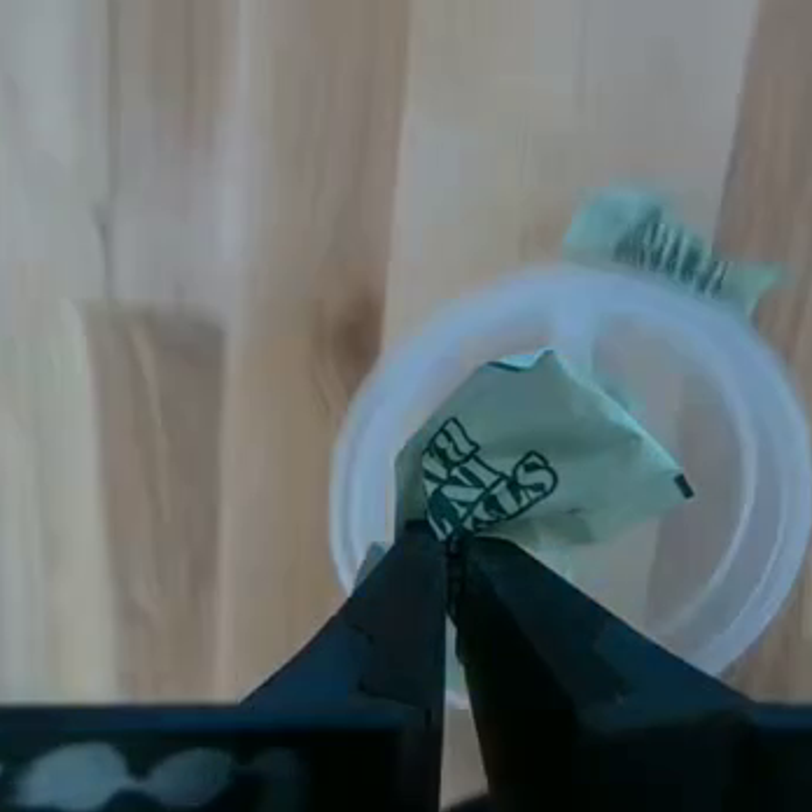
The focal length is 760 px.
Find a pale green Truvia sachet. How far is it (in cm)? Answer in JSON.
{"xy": [626, 234], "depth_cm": 20.3}
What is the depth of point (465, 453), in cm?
11.3
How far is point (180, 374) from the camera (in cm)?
21.5
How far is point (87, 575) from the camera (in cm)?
23.0
